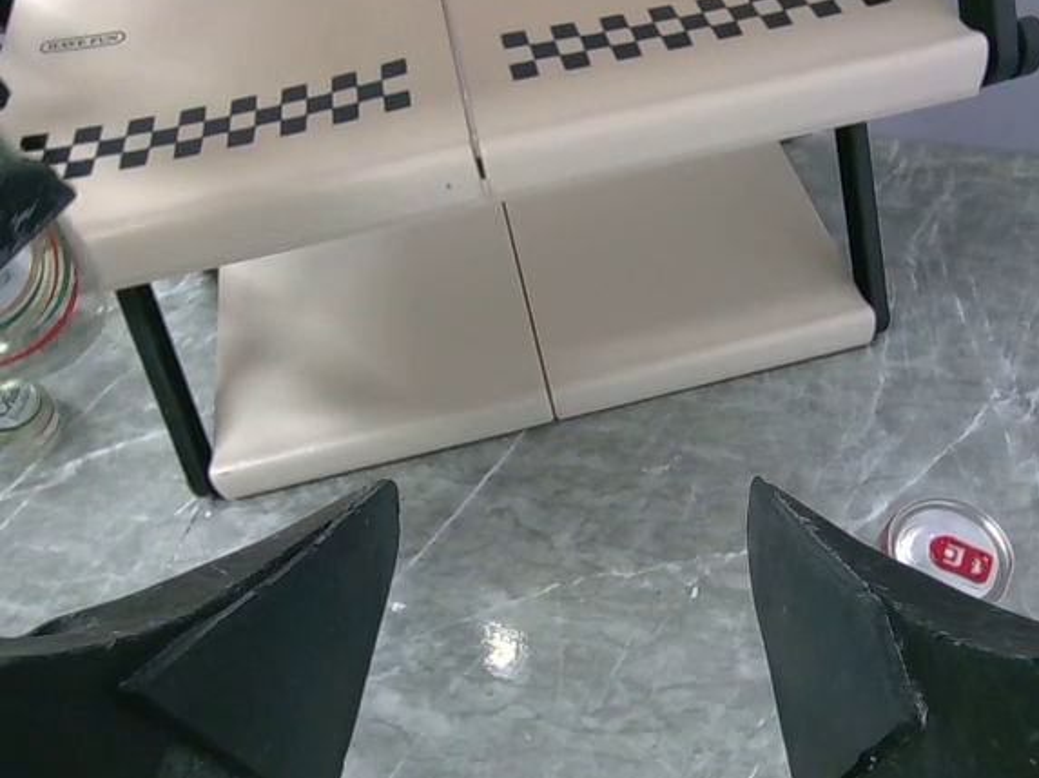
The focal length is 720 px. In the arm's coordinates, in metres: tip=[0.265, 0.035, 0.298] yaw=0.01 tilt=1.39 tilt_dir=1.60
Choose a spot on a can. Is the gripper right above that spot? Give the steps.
Can: at (945, 550)
Spot straight below the gripper: (635, 698)
Gap right in the image ≈ 0.189 m
Gap up in the image ≈ 0.082 m
Image right, in the arm's axes = (cos(yaw), sin(yaw)) = (cos(0.01), sin(0.01)) = (1.000, 0.010)
Image up, in the arm's axes = (-sin(yaw), cos(yaw)) = (-0.010, 1.000)
Move = gap right × image right + gap up × image up = 0.189 × (1.000, 0.010) + 0.082 × (-0.010, 1.000) = (0.188, 0.084) m
New position = tip + move = (0.265, 0.035) + (0.188, 0.084) = (0.453, 0.119) m
Length of the move = √(0.188² + 0.084²) = 0.206 m
Lined up (within 0.02 m)? 0.206 ≥ 0.02, so no
